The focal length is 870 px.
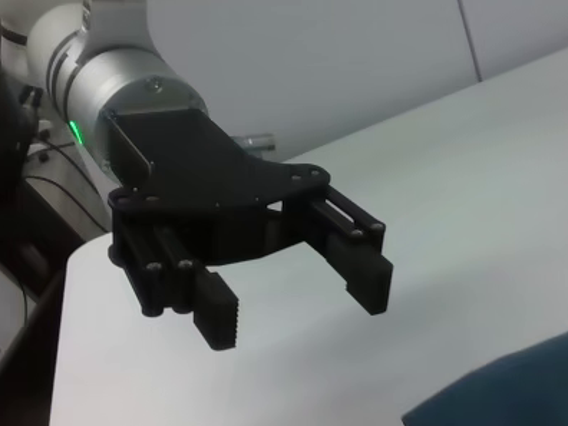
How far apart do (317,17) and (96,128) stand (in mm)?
457

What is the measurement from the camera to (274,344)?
56.5 cm

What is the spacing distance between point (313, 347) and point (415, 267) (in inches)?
3.67

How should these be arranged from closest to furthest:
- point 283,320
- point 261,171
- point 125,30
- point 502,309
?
point 261,171 < point 125,30 < point 502,309 < point 283,320

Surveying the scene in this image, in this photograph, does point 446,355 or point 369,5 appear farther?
point 369,5

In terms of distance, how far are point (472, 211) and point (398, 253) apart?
0.213ft

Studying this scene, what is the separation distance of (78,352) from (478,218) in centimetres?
30.8

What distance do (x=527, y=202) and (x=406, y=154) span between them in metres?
0.171

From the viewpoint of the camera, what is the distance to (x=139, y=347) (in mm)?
626

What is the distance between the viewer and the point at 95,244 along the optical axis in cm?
83.0

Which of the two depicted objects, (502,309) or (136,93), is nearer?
(136,93)

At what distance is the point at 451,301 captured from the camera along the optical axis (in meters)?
0.535

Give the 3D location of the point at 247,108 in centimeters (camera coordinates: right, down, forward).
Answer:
(-3.6, -10.3, 84.9)

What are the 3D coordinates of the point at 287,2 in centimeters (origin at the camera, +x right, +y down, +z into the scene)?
(0.3, -19.9, 81.1)

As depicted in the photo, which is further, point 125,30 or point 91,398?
point 91,398

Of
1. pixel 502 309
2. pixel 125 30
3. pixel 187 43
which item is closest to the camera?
pixel 125 30

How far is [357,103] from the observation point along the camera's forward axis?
0.865m

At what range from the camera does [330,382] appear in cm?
50.7

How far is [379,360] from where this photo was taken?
20.02 inches

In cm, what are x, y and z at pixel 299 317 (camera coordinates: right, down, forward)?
(1.0, 7.0, 58.3)

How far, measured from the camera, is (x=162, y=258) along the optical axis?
0.318m

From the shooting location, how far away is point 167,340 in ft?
2.035

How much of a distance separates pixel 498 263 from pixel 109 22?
0.285 m
